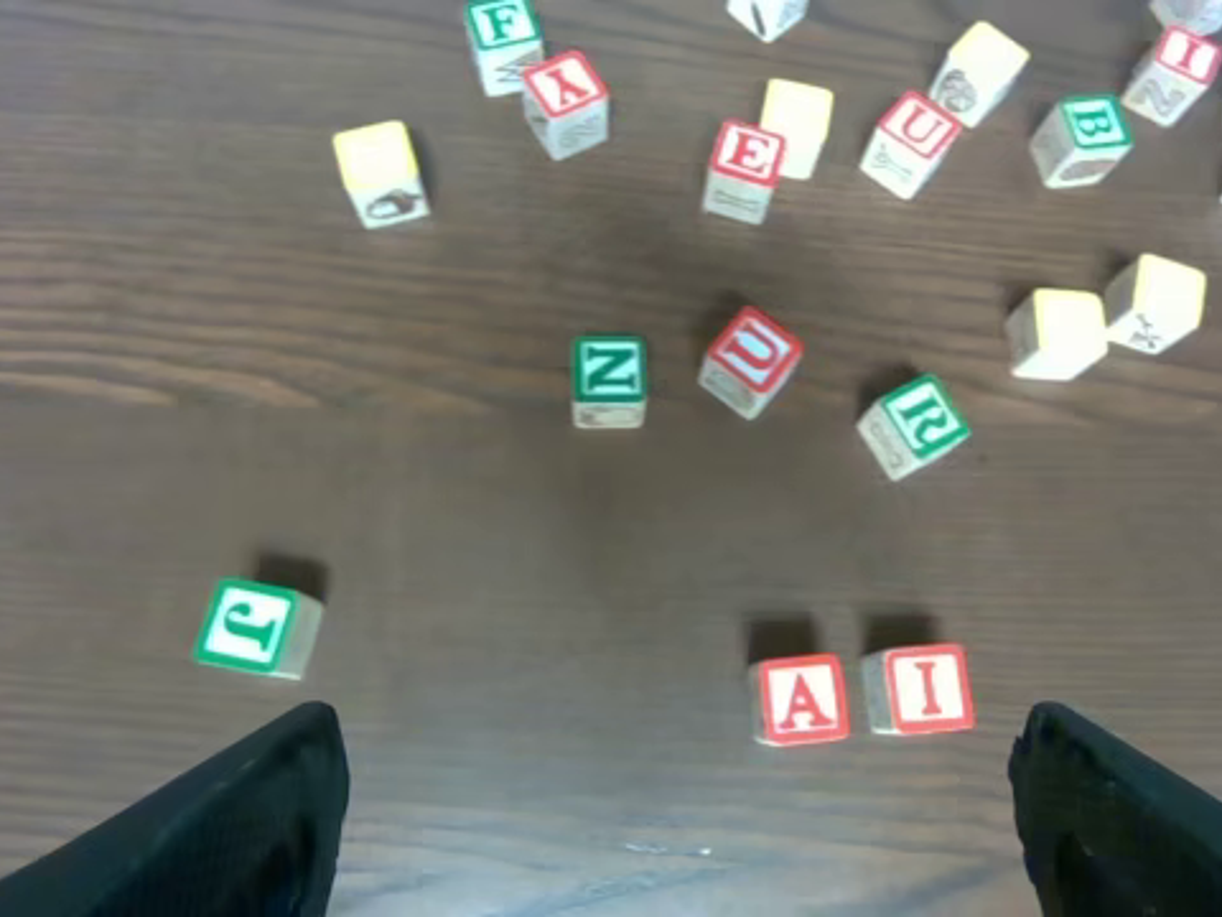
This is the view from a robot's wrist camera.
- What's the actual width across the red-edged wooden cube seen at <800, 689> in mm? A rough figure will do. Answer in JSON.
- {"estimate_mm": 34}
- Width across the block seen at <263, 622>, please. Measure in mm. A rough figure will do. Answer in JSON.
- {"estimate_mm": 37}
- Checking: how far is the block seen at <263, 622> from the red-edged wooden cube seen at <800, 689> in mm? A rough figure will do. Answer in JSON.
- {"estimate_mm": 194}
- I want to know how far the red-edged wooden cube seen at <800, 689> is from the camera. Measure in mm. A rough figure will do. Answer in JSON.
- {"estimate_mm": 303}
